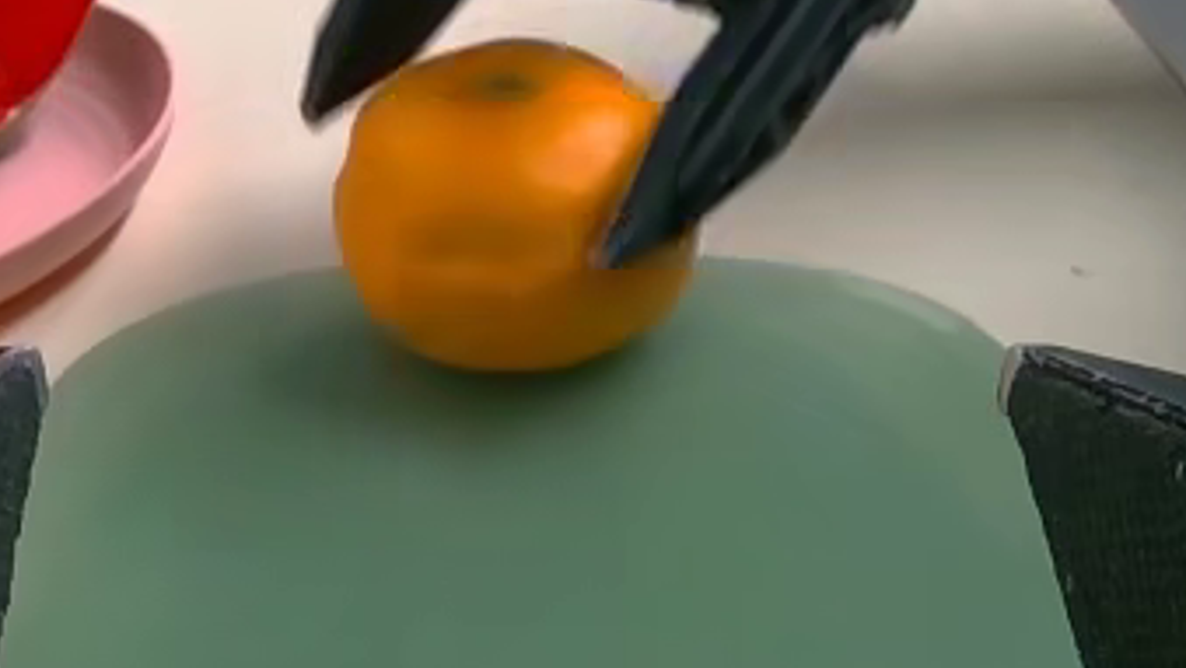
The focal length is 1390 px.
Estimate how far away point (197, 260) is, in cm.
35.3
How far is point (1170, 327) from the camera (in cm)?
29.2
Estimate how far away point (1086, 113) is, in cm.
37.4
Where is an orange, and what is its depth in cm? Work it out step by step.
Pixel: (495, 155)
Edges: (463, 52), (550, 368)
Apparent size = √((550 − 463)² + (368 − 52)²) = 328 px
Real size ≈ 6.5 cm
Distance = focal length × real size / apparent size = 1390 × 6.5 / 328 = 27.5 cm
